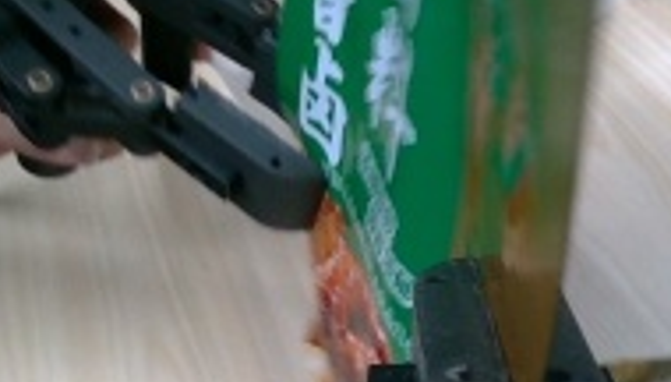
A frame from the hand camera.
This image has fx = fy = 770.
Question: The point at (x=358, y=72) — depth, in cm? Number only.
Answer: 15.6

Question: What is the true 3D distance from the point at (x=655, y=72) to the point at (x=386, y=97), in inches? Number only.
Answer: 8.2

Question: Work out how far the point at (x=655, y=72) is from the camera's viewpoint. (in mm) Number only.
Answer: 314

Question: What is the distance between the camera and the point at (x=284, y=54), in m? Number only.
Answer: 0.189

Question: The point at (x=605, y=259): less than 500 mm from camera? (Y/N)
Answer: Y

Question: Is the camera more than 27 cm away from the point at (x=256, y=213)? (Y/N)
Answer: N

